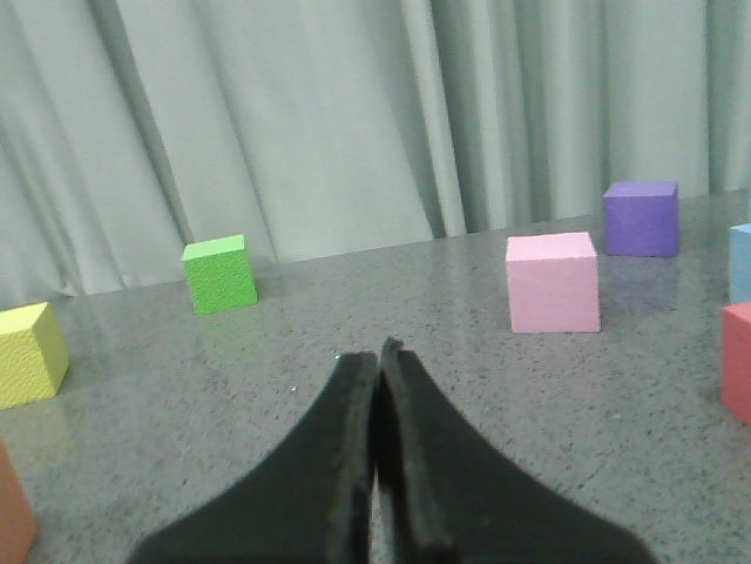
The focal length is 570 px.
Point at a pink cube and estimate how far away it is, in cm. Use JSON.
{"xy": [552, 269], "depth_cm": 41.6}
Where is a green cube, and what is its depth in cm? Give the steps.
Location: (217, 267)
Edge pixels: (211, 239), (226, 309)
Apparent span = sqrt((226 - 211)^2 + (309 - 239)^2) = 72 px
Actual span: about 7.6 cm
Distance from the camera = focal length * actual span / apparent span = 570 * 7.6 / 72 = 60.2 cm
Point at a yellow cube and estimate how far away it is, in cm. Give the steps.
Location: (35, 361)
Edge pixels: (34, 304), (34, 400)
Apparent span = 400 - 304 = 96 px
Actual span: about 7.9 cm
Distance from the camera = focal length * actual span / apparent span = 570 * 7.9 / 96 = 46.9 cm
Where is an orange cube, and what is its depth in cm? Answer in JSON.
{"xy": [17, 519], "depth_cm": 28.7}
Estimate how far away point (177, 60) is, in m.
0.630
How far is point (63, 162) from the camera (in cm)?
67.7
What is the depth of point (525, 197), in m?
0.748
